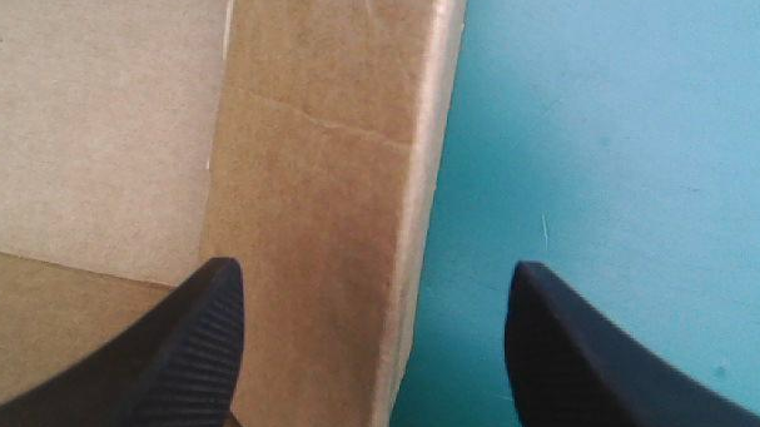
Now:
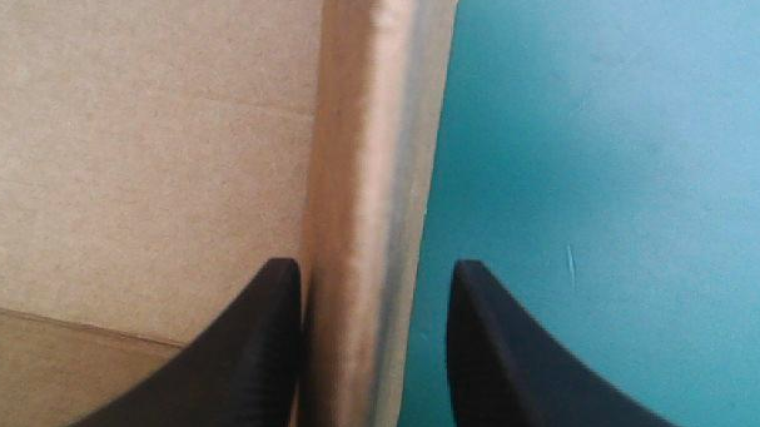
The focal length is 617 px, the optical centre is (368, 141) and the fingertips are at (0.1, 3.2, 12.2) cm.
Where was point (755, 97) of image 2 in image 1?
[678, 102]
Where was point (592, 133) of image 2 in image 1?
[559, 129]
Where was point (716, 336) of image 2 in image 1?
[655, 285]
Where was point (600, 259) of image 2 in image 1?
[566, 227]
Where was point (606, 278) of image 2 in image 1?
[571, 241]
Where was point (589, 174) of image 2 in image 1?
[555, 161]
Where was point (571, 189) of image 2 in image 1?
[542, 173]
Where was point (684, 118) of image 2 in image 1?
[627, 117]
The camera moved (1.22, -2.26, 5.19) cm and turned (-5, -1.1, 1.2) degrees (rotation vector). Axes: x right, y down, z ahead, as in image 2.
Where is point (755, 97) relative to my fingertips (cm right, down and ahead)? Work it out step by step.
Match in image 1: (678, 102)
Lens distortion: small
With the camera's turn undone = (678, 102) rotated by (5, 1.1, -1.2) degrees = (695, 40)
Parallax in x = 695 - 755 = -60 px
Pixels from centre = 695 - 368 = 327 px
Depth = (focal length * move right - pixels from centre * move ahead) / parallax = (617 * 1.22 - 327 * 5.19) / (-60) = (752.74 - 1697.13) / (-60) = -944.39 / (-60) = 15.7 cm
Right of the camera = (x - centre x) * depth / focal length = (755 - 368) * 15.7 / 617 = 9.8 cm
Down from the camera = (y - centre y) * depth / focal length = (97 - 141) * 15.7 / 617 = -1.1 cm
From the fingertips = (right, down, depth) - fingertips = (9.8, -1.1, 15.7) - (0.1, 3.2, 12.2) = (9.7, -4.3, 3.5) cm
Between the fingers? no
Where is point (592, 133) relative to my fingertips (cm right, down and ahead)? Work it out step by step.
Match in image 1: (559, 129)
Lens distortion: small
With the camera's turn undone = (559, 129) rotated by (5, 1.1, -1.2) degrees = (572, 70)
Parallax in y = 70 - 133 = -63 px
Pixels from centre = 70 - 141 = -71 px
Depth = (focal length * move down - pixels from centre * move ahead) / parallax = (617 * (-2.26) - (-71) * 5.19) / (-63) = (-1394.42 - (-368.49)) / (-63) = -1025.93 / (-63) = 16.3 cm
Right of the camera = (x - centre x) * depth / focal length = (592 - 368) * 16.3 / 617 = 5.9 cm
Down from the camera = (y - centre y) * depth / focal length = (133 - 141) * 16.3 / 617 = -0.2 cm
From the fingertips = (right, down, depth) - fingertips = (5.9, -0.2, 16.3) - (0.1, 3.2, 12.2) = (5.8, -3.4, 4.1) cm
Between the fingers? no
